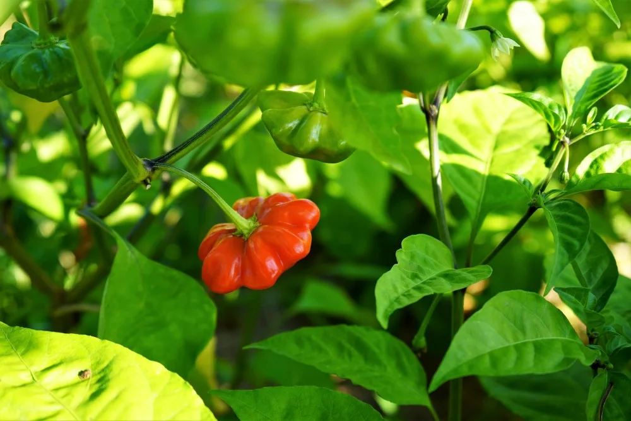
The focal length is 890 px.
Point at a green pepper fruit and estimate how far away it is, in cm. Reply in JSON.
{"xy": [412, 53], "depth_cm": 26.3}
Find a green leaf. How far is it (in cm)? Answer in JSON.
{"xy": [356, 359], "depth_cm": 39.6}
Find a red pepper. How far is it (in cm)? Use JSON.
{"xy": [259, 245], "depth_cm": 38.9}
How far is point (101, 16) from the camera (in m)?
0.363
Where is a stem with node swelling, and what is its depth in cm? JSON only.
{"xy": [173, 154], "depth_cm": 35.7}
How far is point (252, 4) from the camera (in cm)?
25.1
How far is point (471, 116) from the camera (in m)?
0.431
